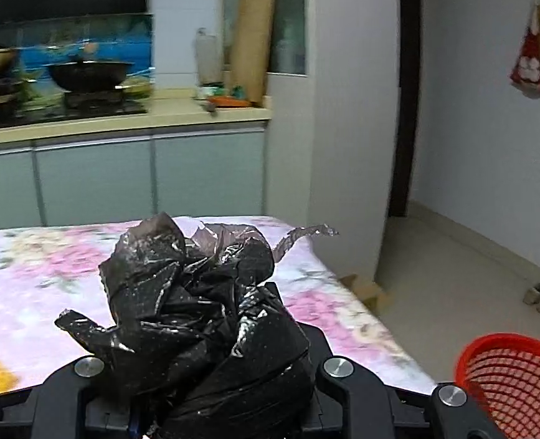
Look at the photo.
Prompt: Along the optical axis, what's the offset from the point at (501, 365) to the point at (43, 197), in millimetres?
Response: Compared with the point at (501, 365), the point at (43, 197) is farther from the lens by 628mm.

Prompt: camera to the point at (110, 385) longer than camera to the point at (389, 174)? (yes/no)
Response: No.

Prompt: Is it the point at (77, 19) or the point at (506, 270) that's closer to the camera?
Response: Of the point at (77, 19) and the point at (506, 270), nearest the camera position is the point at (77, 19).

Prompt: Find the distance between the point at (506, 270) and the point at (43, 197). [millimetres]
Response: Measured point to point, the point at (506, 270) and the point at (43, 197) are 2180mm apart.

